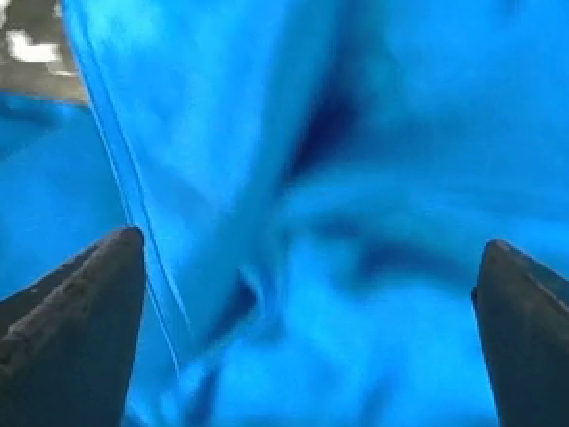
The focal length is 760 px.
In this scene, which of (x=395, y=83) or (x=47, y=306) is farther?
(x=395, y=83)

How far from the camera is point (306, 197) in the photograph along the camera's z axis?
0.231 m

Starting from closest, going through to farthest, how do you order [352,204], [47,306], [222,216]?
[47,306]
[222,216]
[352,204]

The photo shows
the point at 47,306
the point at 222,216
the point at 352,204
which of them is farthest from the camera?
the point at 352,204

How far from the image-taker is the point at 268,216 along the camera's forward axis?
22.6cm

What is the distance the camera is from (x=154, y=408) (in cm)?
24.1

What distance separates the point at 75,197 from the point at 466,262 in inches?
4.88

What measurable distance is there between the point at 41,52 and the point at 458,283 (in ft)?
0.519

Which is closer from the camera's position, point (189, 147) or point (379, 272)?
point (189, 147)

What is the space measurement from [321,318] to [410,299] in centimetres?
2.9

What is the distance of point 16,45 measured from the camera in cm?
25.3

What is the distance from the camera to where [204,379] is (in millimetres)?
241

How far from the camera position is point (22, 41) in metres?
0.253

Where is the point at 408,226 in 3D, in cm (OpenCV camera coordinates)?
(4.0, 0.4, 24.2)

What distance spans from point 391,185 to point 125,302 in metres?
0.119

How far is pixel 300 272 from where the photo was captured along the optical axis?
0.235 m

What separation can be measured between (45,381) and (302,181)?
5.51 inches

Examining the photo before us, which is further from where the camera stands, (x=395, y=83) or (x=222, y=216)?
(x=395, y=83)

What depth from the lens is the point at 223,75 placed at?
0.732ft

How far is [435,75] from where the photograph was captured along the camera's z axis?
23.9 centimetres

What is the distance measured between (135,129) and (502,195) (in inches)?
4.58

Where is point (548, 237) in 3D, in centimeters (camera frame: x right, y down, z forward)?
(8.4, 0.7, 23.7)

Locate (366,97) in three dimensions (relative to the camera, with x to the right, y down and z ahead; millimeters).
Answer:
(26, -37, 240)
